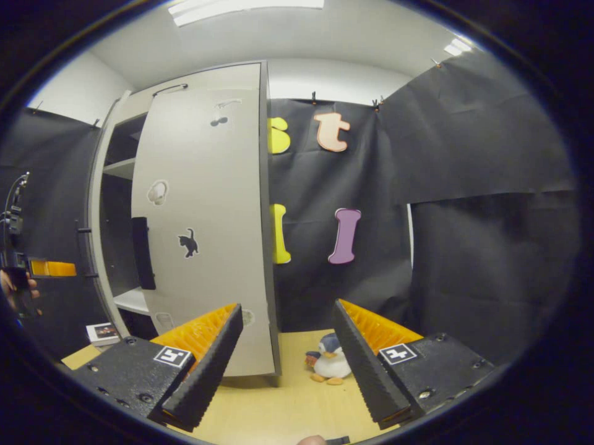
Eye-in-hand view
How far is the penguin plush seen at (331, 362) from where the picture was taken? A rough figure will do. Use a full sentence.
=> The distance from the camera to the penguin plush seen at (331, 362) is 495 millimeters.
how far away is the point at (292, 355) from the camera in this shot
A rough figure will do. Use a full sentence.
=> The camera sees the point at (292, 355) at a depth of 646 millimeters.
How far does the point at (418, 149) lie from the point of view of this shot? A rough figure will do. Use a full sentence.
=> Relative to the camera, the point at (418, 149) sits at a depth of 673 millimeters.
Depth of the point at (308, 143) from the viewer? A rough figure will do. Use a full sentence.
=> The point at (308, 143) sits 912 millimeters from the camera.
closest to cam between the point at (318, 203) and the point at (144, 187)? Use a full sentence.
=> For the point at (318, 203) versus the point at (144, 187), closer to the camera is the point at (144, 187).
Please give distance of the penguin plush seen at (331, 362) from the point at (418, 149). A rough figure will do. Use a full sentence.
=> As the crow flies, the penguin plush seen at (331, 362) to the point at (418, 149) is 979 millimeters.
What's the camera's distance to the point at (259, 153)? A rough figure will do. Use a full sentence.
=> The depth of the point at (259, 153) is 377 millimeters.
